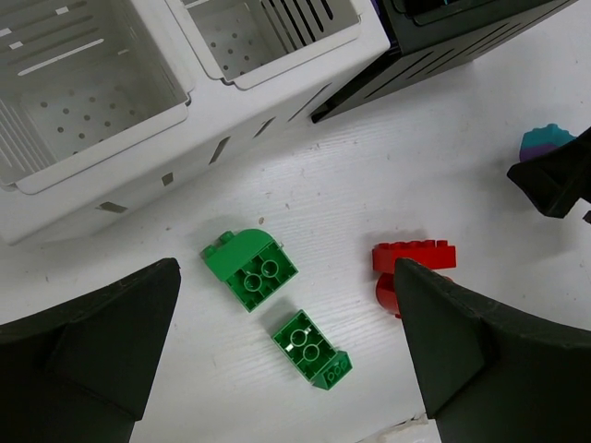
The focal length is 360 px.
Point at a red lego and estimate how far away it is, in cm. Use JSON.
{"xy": [434, 254], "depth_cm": 30.1}
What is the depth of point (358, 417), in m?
0.314
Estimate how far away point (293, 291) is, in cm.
29.6
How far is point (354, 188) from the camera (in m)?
0.314
